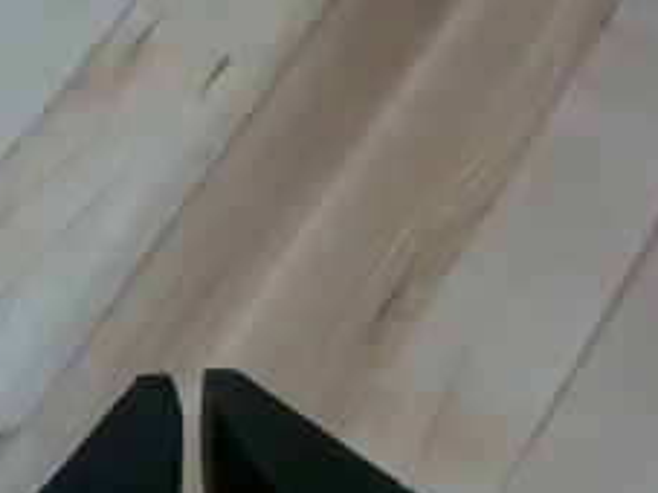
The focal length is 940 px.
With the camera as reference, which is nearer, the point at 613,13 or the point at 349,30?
the point at 349,30

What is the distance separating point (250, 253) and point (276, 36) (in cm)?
7.5

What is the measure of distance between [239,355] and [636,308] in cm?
12.1

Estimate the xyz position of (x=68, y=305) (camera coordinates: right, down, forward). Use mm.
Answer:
(-77, 18, 270)

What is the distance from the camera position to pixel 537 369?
0.297 meters

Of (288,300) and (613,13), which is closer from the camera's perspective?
(288,300)

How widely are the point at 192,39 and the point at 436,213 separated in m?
0.095

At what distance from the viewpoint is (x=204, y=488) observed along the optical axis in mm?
94

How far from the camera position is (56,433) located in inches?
10.20

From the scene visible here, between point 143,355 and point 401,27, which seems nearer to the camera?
point 143,355

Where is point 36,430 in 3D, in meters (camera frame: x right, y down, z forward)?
(-0.083, 0.053, 0.258)

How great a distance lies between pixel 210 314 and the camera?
28.0 centimetres

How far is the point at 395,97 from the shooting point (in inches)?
12.38

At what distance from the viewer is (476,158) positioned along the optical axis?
31.4 centimetres

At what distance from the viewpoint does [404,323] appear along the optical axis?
0.960 ft

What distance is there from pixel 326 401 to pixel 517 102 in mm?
117

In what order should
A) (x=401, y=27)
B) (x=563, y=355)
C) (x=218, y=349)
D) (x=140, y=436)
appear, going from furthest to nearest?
(x=401, y=27) → (x=563, y=355) → (x=218, y=349) → (x=140, y=436)

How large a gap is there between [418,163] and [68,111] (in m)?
0.111

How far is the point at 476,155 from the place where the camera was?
1.032 feet

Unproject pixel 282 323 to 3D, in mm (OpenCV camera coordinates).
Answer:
(-15, 23, 284)

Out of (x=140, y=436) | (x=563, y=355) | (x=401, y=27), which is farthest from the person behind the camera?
(x=401, y=27)

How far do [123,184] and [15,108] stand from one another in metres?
0.043

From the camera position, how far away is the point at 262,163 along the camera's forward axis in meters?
0.298
